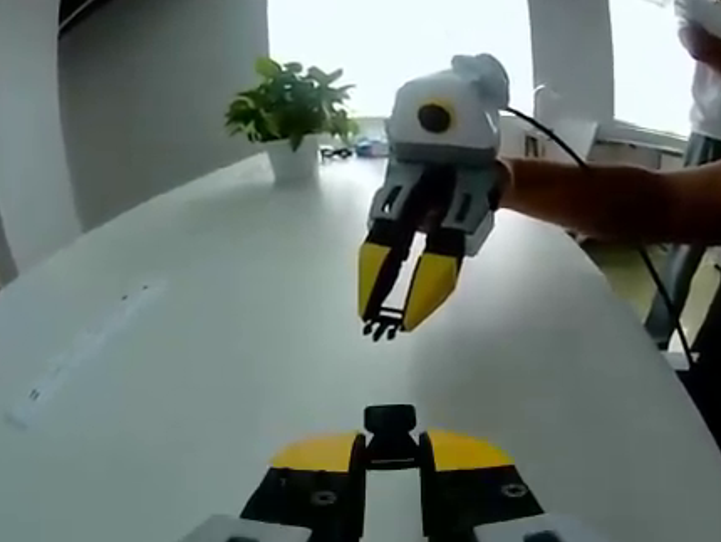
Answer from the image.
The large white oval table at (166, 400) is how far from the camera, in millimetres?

around 246 millimeters

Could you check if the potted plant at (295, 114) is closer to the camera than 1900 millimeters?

yes

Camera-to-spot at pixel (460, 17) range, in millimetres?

around 1824 millimeters

